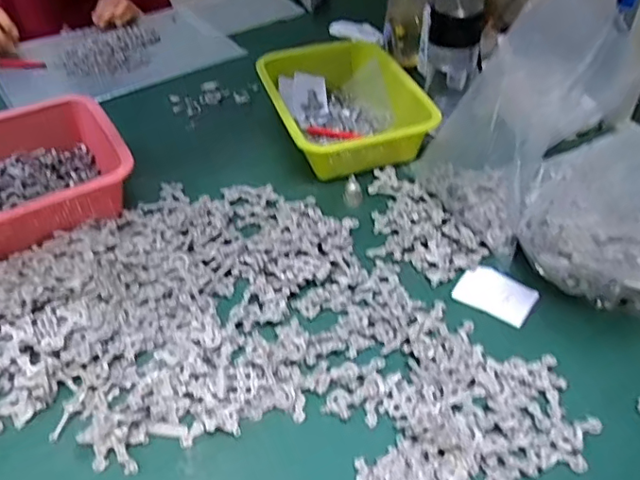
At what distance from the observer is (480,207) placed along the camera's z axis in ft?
2.061

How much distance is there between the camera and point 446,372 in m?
0.493

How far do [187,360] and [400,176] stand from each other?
379 millimetres

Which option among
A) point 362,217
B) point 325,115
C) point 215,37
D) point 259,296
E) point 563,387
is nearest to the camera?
point 563,387

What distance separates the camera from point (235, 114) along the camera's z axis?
861 millimetres

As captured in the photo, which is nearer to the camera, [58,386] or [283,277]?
[58,386]

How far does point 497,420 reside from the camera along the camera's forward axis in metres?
0.462

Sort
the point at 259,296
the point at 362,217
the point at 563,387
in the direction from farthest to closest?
the point at 362,217 > the point at 259,296 > the point at 563,387

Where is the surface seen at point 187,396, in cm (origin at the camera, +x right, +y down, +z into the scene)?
(-11.7, 13.9, 48.8)

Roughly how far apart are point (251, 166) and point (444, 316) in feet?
1.188

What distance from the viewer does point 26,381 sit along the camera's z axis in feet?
1.656

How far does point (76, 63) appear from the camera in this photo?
0.988 m

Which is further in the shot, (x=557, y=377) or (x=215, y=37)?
(x=215, y=37)

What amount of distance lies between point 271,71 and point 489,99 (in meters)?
0.349

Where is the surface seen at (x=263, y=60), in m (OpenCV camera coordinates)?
(-0.085, -0.271, 0.829)

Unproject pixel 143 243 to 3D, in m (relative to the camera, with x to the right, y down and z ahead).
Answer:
(-0.199, 0.004, 0.619)

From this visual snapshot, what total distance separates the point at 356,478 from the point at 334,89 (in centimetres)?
61.9

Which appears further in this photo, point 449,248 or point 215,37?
point 215,37

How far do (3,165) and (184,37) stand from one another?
0.479 metres

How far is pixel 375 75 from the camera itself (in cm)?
87.1

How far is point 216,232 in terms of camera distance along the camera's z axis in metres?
0.638

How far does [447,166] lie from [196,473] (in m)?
0.463

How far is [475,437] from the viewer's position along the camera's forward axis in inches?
17.49
